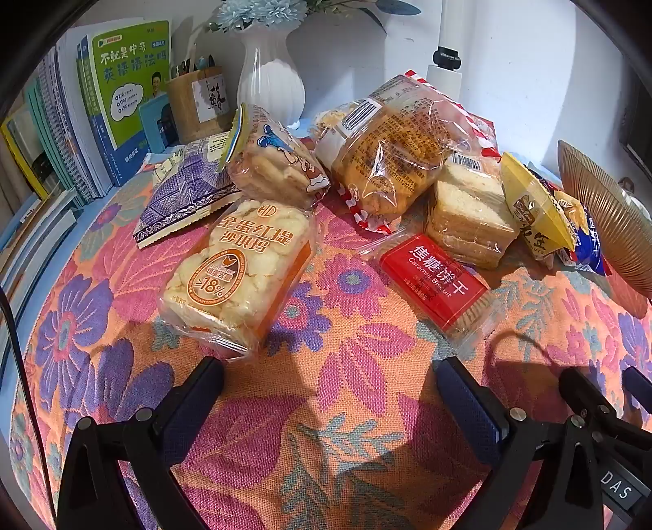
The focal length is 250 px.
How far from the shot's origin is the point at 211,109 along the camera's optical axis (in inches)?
10.64

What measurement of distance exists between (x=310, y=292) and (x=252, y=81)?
287mm

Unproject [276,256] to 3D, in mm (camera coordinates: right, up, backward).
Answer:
(-22, 14, -106)

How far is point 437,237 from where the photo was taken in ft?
0.447

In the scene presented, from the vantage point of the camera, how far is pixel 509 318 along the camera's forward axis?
0.118 meters

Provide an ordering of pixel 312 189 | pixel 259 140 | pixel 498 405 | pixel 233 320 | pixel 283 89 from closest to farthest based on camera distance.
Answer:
pixel 498 405 → pixel 233 320 → pixel 259 140 → pixel 312 189 → pixel 283 89

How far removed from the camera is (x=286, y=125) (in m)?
0.289

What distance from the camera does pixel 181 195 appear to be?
14.0cm

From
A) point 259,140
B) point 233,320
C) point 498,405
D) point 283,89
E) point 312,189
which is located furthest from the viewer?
point 283,89

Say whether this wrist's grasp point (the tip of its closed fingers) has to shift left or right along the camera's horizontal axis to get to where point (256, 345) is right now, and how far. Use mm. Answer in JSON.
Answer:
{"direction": "left", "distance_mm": 29}

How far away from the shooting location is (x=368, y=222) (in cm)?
15.1

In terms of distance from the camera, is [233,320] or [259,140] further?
[259,140]

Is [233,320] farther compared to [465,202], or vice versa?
[465,202]

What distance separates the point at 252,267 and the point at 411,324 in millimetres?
80

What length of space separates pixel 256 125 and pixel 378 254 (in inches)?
4.23

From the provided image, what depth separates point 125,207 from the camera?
0.629 ft

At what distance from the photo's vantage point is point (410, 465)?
8.0 centimetres

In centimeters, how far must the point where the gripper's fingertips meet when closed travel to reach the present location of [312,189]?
9.5

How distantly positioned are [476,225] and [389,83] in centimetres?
11.6

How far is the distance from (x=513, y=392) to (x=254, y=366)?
0.129 m

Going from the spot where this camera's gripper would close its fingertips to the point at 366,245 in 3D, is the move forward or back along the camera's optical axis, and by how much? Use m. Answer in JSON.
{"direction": "forward", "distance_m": 0.021}

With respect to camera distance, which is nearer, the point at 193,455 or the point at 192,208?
the point at 193,455

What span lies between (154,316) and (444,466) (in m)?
0.167

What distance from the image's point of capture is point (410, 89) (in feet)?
0.383

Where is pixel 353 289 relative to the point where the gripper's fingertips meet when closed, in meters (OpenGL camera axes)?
(0.014, 0.035, -0.001)

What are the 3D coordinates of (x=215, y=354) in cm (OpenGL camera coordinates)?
(-5.4, -3.2, -11.0)

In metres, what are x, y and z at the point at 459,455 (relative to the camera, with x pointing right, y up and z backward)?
(0.057, -0.072, -0.080)
